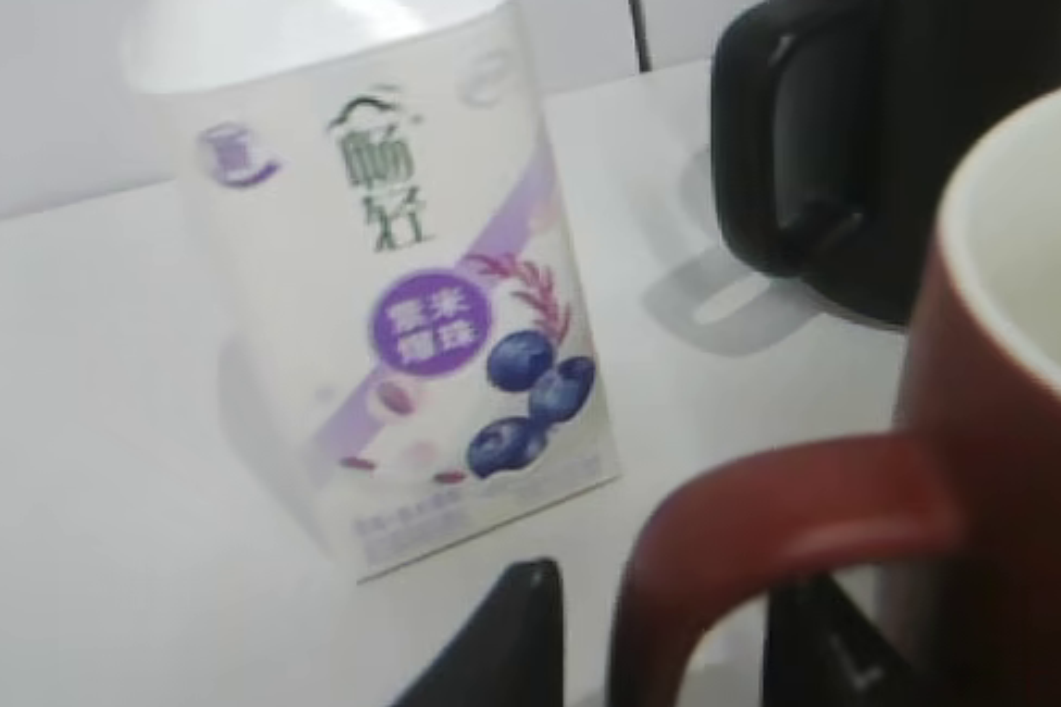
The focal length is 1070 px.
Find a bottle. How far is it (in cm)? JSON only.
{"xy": [327, 55], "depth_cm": 14.2}
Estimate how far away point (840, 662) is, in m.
0.093
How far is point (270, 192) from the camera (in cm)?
14.8
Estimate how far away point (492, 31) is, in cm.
15.1
